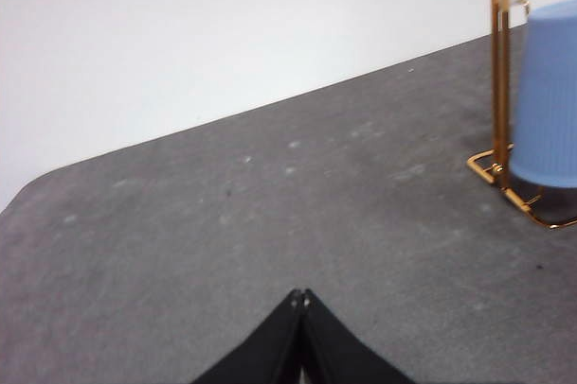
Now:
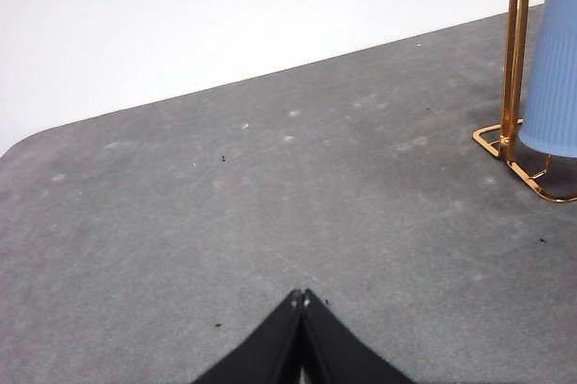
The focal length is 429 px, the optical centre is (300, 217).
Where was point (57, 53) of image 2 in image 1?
[63, 96]
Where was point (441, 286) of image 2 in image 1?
[445, 316]
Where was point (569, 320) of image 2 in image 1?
[568, 346]
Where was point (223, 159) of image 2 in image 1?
[228, 194]
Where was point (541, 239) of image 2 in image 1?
[538, 266]
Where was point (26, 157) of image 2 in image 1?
[37, 198]
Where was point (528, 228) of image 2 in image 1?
[525, 255]
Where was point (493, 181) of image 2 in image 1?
[489, 208]
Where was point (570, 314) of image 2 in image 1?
[569, 341]
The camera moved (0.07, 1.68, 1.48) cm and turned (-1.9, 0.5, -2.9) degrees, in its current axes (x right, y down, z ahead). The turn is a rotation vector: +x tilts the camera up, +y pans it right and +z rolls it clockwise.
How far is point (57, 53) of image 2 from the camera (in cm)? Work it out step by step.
In image 1: (63, 96)
Lens distortion: small
Corrected for the turn = (63, 96) rotated by (1.9, -0.5, 2.9) degrees = (62, 68)
Shift in y = 68 − 53 = 15 px
Pixels from centre = 68 − 217 = -149 px
Depth = (focal length × move down − pixels from centre × move ahead) / shift = (429 × 1.68 − (-149) × 1.48) / 15 = (720.72 − (-220.52)) / 15 = 941.24 / 15 = 62.7 cm
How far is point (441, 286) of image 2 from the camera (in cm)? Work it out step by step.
In image 1: (445, 316)
Lens distortion: small
Corrected for the turn = (445, 316) rotated by (1.9, -0.5, 2.9) degrees = (435, 308)
Shift in y = 308 − 286 = 22 px
Pixels from centre = 308 − 217 = 91 px
Depth = (focal length × move down − pixels from centre × move ahead) / shift = (429 × 1.68 − 91 × 1.48) / 22 = (720.72 − 134.68) / 22 = 586.04 / 22 = 26.6 cm
